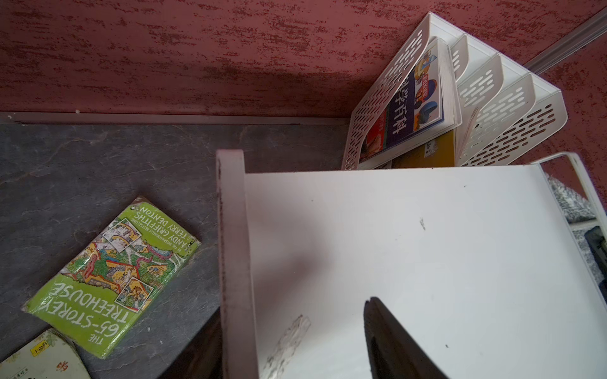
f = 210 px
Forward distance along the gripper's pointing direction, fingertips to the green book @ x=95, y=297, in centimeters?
Estimated 15.7 centimeters.

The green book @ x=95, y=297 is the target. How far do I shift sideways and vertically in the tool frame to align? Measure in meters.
You'd move 0.313 meters to the left and 0.198 meters down.

